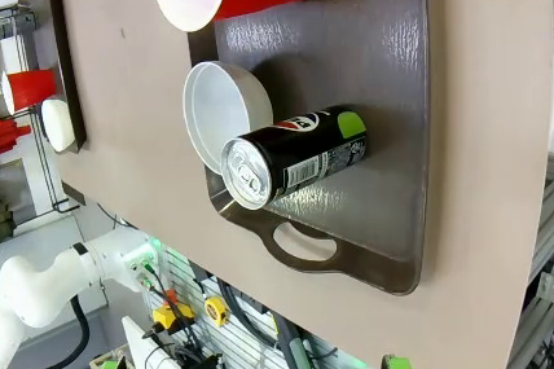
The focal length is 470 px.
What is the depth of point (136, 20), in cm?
59.5
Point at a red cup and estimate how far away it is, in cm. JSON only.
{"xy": [27, 88], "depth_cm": 91.8}
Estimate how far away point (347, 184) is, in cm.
41.0
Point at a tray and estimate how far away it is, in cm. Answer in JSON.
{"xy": [350, 44], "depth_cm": 34.7}
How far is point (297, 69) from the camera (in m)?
0.403
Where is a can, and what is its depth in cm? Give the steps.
Pixel: (277, 159)
Opposite edges: (279, 122), (308, 184)
Apparent size = sqrt((308 - 279)^2 + (184 - 122)^2) = 68 px
True size ≈ 4.9 cm
Distance from the camera = focal length * true size / apparent size = 470 * 4.9 / 68 = 33.9 cm
